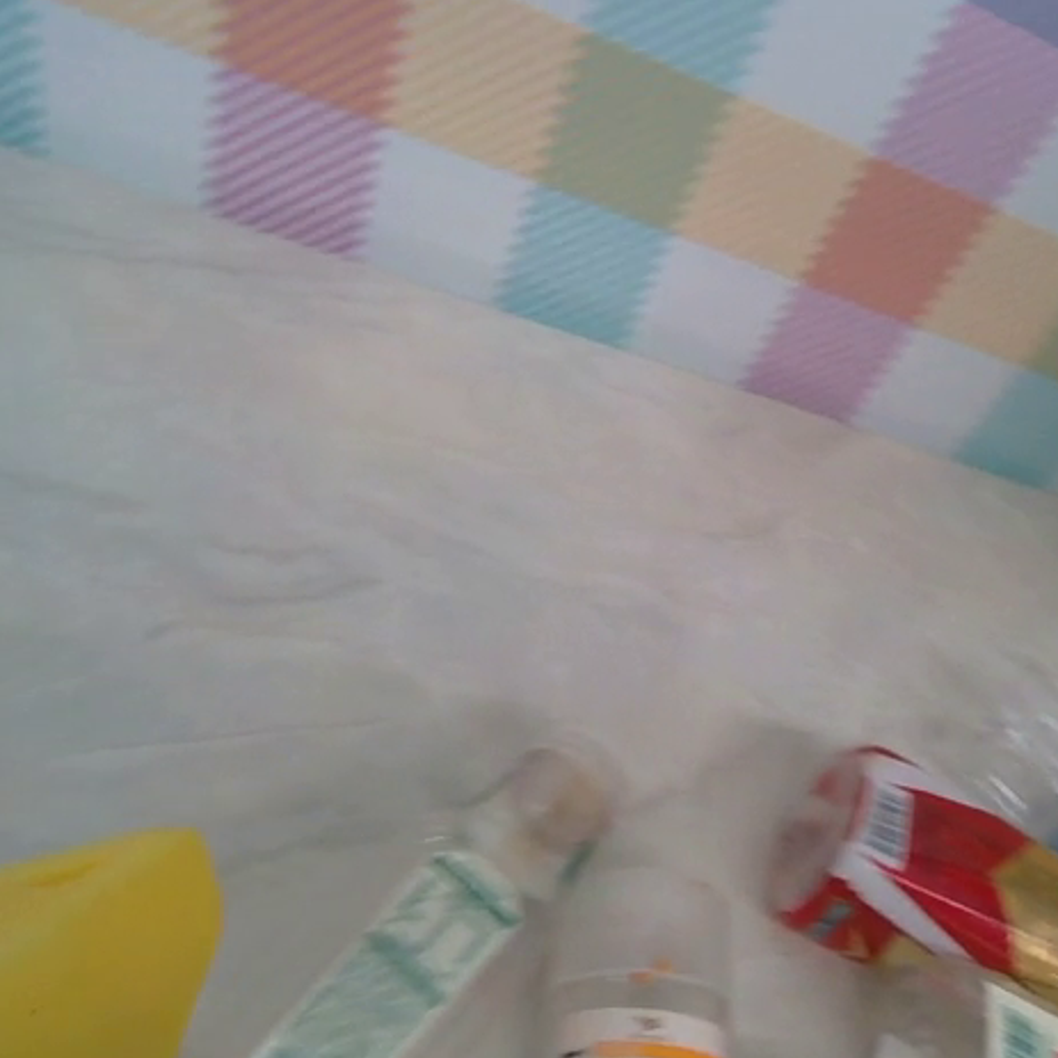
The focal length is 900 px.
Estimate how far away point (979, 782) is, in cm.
44.4
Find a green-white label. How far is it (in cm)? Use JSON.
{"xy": [455, 912], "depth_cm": 24.6}
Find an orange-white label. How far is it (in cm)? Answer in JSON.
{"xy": [613, 1043], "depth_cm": 24.6}
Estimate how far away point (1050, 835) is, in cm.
43.7
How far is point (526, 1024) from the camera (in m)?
0.290
